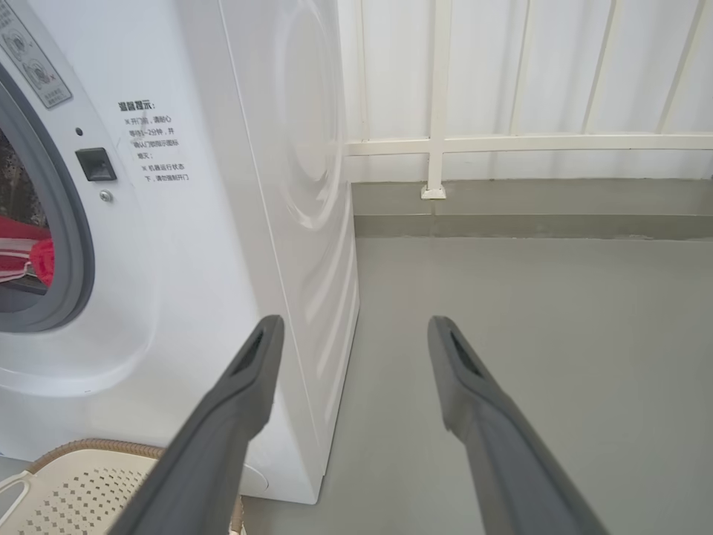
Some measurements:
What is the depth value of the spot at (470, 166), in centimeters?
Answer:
126.9 centimeters.
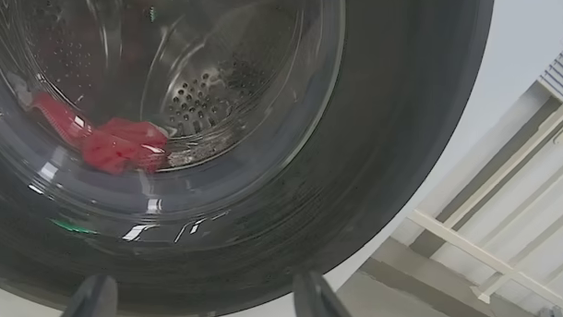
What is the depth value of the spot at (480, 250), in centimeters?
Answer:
182.7 centimeters.
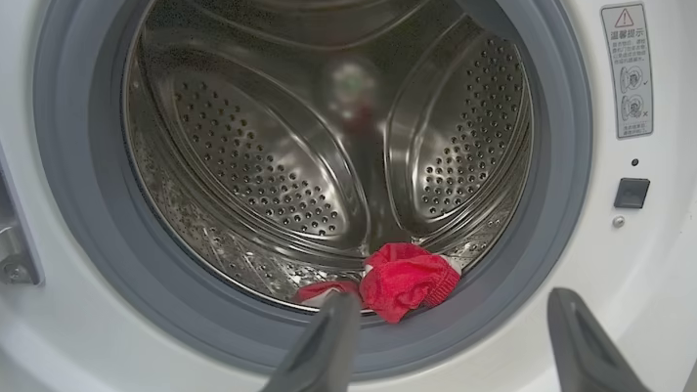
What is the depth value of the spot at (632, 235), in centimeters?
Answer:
31.9 centimeters.
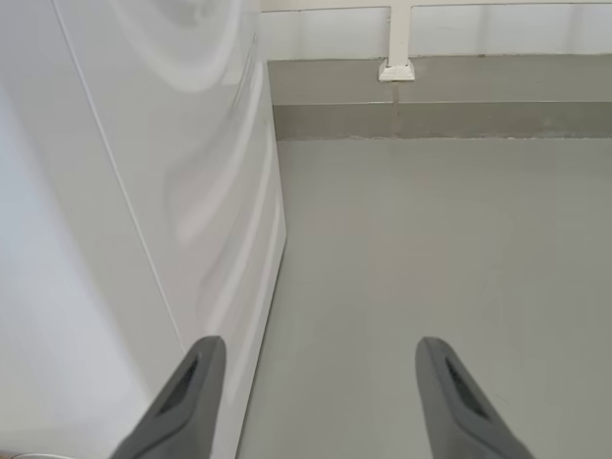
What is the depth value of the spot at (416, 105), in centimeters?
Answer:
101.4 centimeters.
